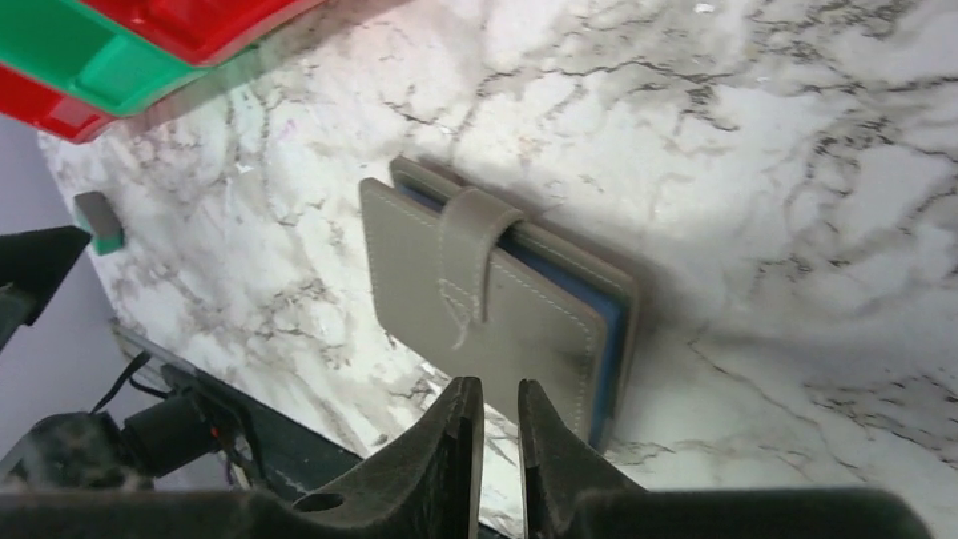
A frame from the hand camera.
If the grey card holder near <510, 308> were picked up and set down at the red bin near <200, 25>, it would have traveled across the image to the left.
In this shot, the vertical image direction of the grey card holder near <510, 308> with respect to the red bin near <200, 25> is down.
